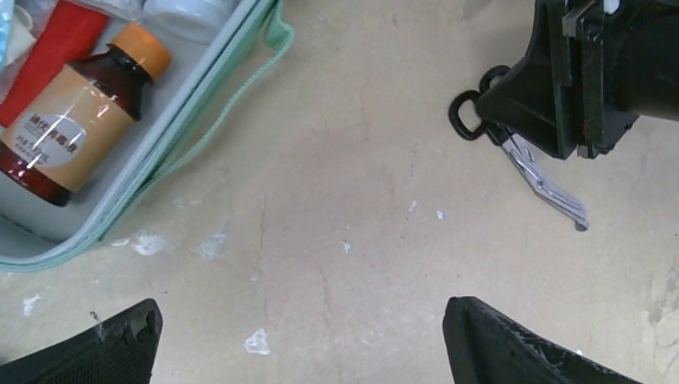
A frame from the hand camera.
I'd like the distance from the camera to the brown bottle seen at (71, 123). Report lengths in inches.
about 9.7 inches
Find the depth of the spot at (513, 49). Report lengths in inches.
about 14.9 inches
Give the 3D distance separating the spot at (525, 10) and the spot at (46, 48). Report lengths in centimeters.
about 31.6 centimeters
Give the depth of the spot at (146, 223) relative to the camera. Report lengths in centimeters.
about 30.4 centimeters
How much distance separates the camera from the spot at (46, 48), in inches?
about 10.7 inches
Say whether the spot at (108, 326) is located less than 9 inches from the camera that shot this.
yep
